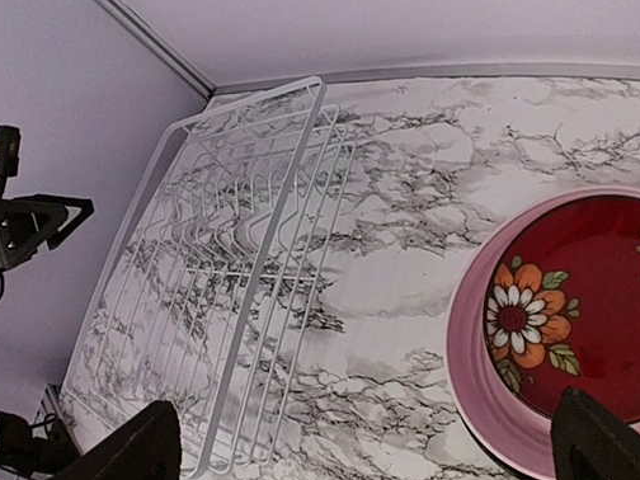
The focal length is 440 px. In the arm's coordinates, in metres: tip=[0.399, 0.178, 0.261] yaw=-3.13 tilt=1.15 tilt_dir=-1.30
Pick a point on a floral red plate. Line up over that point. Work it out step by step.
Floral red plate: at (605, 302)
Where the gripper would land: (511, 448)
Offset right in the image: about 0.071 m
Offset up in the image: about 0.080 m
Image right, in the arm's axes = (cos(yaw), sin(yaw)) = (cos(-3.13), sin(-3.13)) = (-1.000, -0.012)
Image up, in the arm's axes = (-sin(yaw), cos(yaw)) = (0.012, -1.000)
Move = offset right * image right + offset up * image up = 0.071 * (-1.000, -0.012) + 0.080 * (0.012, -1.000) = (-0.070, -0.081) m
Goal = tip + move = (0.399, 0.178) + (-0.070, -0.081) = (0.329, 0.097) m
Length of the move = sqrt((-0.070)^2 + (-0.081)^2) = 0.107 m
Lined up already (within 0.02 m)? 0.107 >= 0.02, so no
